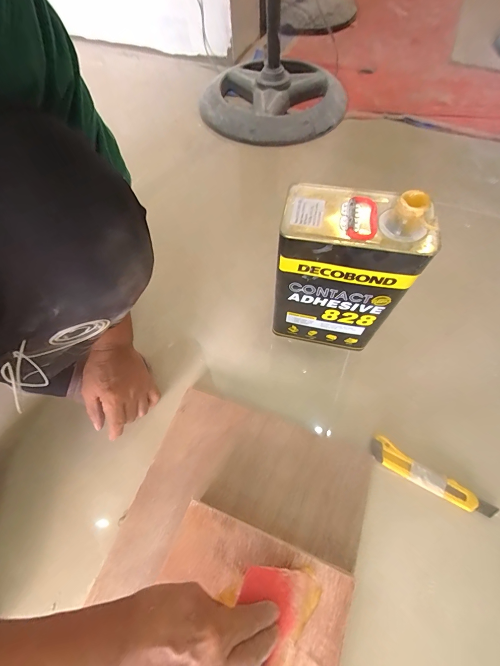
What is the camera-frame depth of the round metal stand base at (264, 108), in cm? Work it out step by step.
Edges: (199, 102), (347, 102)
True size across the view ≈ 41.0 cm
Apparent size = 347 - 199 = 148 px
Focal length ≈ 300 px
Distance = focal length × true size / apparent size = 300 × 41.0 / 148 = 83.1 cm
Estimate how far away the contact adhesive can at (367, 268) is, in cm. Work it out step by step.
Edges: (278, 250), (439, 250)
True size across the view ≈ 23.3 cm
Apparent size = 439 - 278 = 161 px
Distance = focal length × true size / apparent size = 300 × 23.3 / 161 = 43.4 cm
